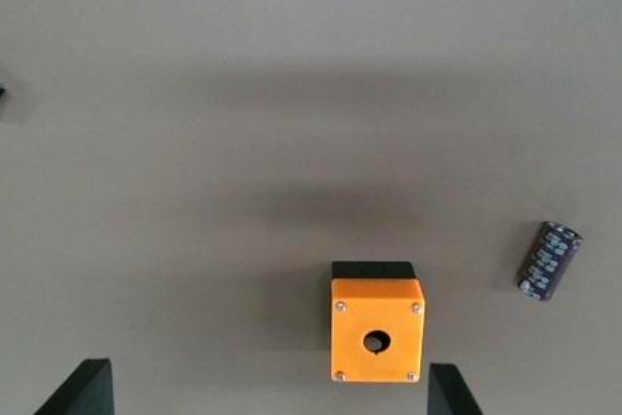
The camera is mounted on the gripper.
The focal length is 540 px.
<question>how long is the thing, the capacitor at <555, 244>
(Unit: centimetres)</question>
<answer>6.5 cm</answer>
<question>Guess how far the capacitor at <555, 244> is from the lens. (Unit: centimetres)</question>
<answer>43.6 cm</answer>
